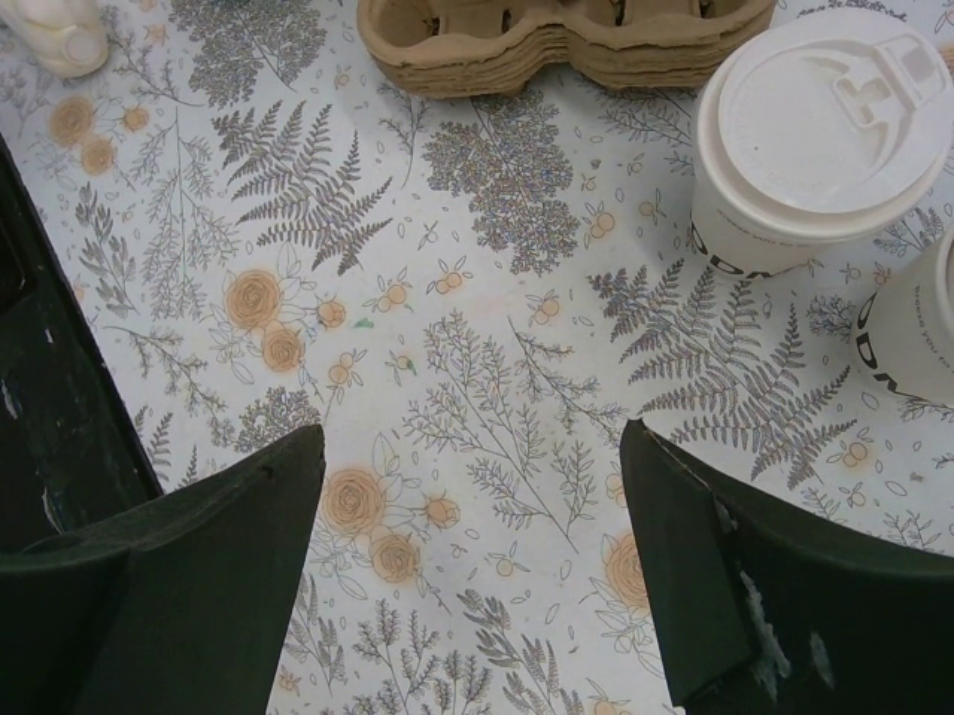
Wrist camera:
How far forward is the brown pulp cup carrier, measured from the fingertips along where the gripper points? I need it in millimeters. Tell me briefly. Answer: The brown pulp cup carrier is 239 mm ahead.
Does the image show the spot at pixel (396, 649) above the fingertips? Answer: No.
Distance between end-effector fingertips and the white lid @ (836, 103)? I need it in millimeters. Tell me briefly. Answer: That's about 188 mm.
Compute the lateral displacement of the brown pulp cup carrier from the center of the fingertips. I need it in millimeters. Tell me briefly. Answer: 20 mm left.
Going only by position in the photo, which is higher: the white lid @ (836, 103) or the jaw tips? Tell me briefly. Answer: In the photo, the white lid @ (836, 103) appears higher than the jaw tips.
